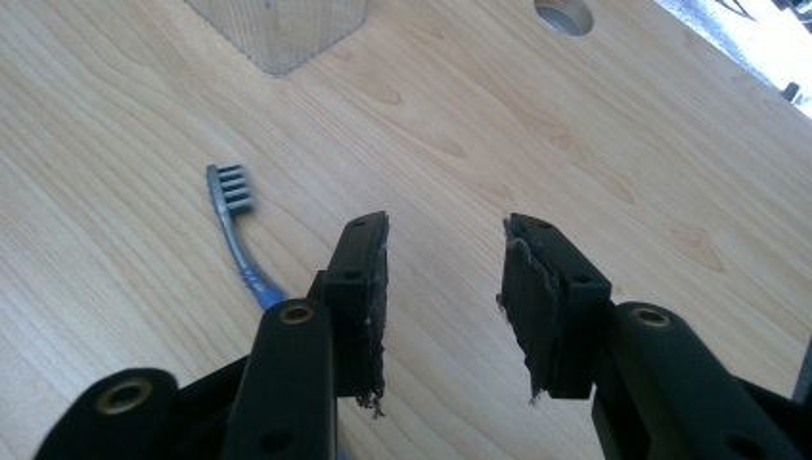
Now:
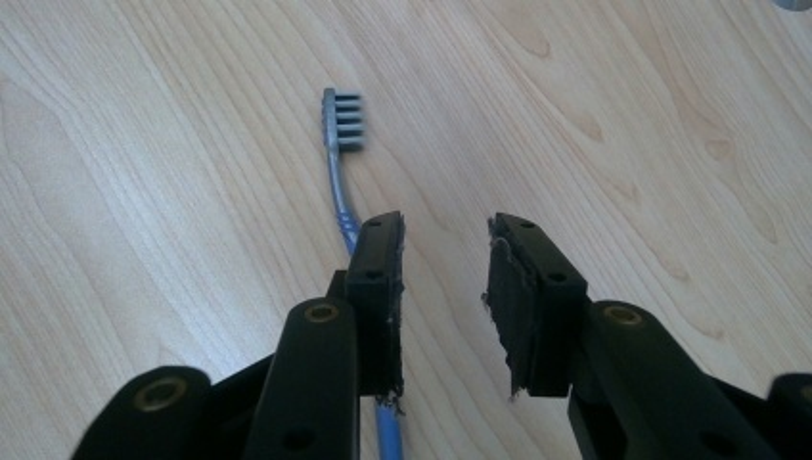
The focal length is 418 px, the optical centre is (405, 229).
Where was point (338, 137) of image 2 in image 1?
[226, 202]
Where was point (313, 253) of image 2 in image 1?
[225, 316]
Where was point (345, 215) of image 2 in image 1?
[248, 269]
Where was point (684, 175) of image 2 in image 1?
[542, 167]
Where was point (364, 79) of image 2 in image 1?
[244, 153]
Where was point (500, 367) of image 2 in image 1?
[435, 374]
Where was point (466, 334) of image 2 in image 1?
[393, 352]
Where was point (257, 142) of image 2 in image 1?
[151, 228]
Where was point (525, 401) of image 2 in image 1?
[468, 401]
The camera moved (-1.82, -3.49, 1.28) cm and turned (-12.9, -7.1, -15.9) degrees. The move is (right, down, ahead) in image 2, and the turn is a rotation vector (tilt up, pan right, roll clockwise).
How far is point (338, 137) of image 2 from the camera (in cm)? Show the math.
In image 1: (226, 202)
Lens distortion: small
Corrected for the turn = (226, 202) rotated by (12.9, 7.1, 15.9) degrees = (304, 66)
Disparity in y = 66 − 137 = -71 px
Pixels from centre = 66 − 229 = -163 px
Depth = (focal length × move down − pixels from centre × move ahead) ÷ disparity = (418 × (-3.49) − (-163) × 1.28) ÷ (-71) = (-1458.82 − (-208.64)) ÷ (-71) = -1250.18 ÷ (-71) = 17.6 cm
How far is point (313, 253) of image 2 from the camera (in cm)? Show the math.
In image 1: (225, 316)
Lens distortion: small
Corrected for the turn = (225, 316) rotated by (12.9, 7.1, 15.9) degrees = (281, 177)
Disparity in y = 177 − 253 = -76 px
Pixels from centre = 177 − 229 = -52 px
Depth = (focal length × move down − pixels from centre × move ahead) ÷ disparity = (418 × (-3.49) − (-52) × 1.28) ÷ (-76) = (-1458.82 − (-66.56)) ÷ (-76) = -1392.26 ÷ (-76) = 18.3 cm
